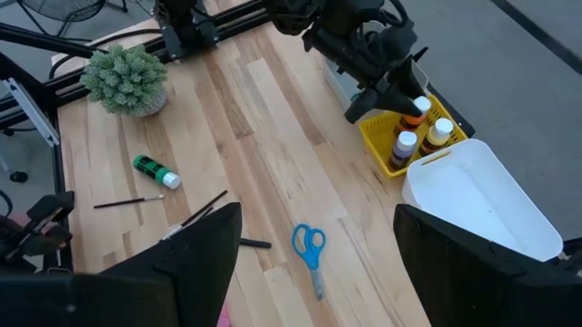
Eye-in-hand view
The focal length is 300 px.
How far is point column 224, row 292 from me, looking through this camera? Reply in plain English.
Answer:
9.0 cm, roughly.
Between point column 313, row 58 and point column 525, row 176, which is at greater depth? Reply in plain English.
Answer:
Point column 525, row 176, I'd say.
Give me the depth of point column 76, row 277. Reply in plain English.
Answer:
I'd estimate 3.5 cm.
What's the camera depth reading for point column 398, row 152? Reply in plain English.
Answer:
Point column 398, row 152 sits about 47.9 cm away.
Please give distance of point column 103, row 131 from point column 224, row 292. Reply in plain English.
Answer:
Approximately 69.9 cm.
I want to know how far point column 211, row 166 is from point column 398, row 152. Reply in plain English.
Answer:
Around 35.3 cm, point to point.
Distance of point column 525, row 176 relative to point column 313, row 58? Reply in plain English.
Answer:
My estimate is 128.9 cm.
